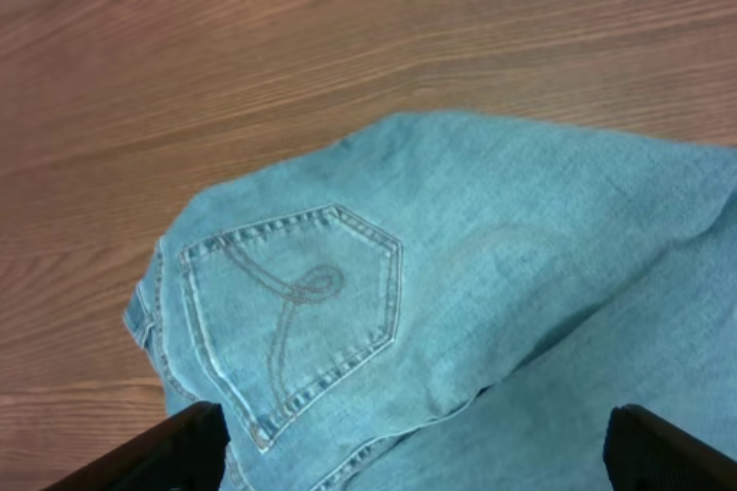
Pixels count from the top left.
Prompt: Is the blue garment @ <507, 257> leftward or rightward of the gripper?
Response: Right.

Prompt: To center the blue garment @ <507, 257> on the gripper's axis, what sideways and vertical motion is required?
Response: 5.0 cm to the right, 3.6 cm down.

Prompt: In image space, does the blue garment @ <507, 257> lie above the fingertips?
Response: Yes.

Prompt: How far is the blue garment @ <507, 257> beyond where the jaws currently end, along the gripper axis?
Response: 16.3 cm.

